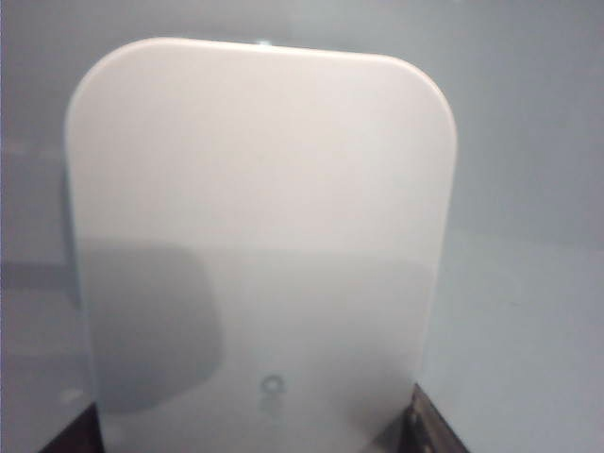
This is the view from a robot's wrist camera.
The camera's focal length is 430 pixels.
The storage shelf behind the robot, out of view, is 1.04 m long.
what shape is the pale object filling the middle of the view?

Rectangle with rounded corners

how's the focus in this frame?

Soft and blurry

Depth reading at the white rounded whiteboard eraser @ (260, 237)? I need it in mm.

82 mm.

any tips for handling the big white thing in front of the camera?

Grip it gently by its side edges and keep it level.

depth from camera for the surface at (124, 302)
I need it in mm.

81 mm.

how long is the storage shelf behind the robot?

The storage shelf is 1.04 m long.

